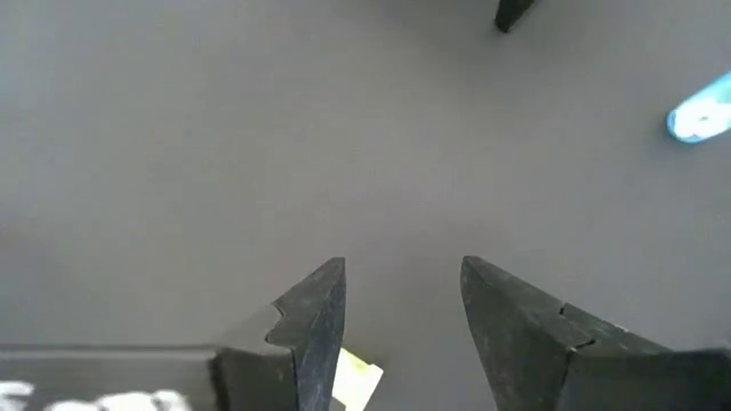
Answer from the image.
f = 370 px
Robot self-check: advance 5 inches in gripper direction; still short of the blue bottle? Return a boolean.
False
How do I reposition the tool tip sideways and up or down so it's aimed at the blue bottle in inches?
6.0 inches to the right / 1.3 inches up
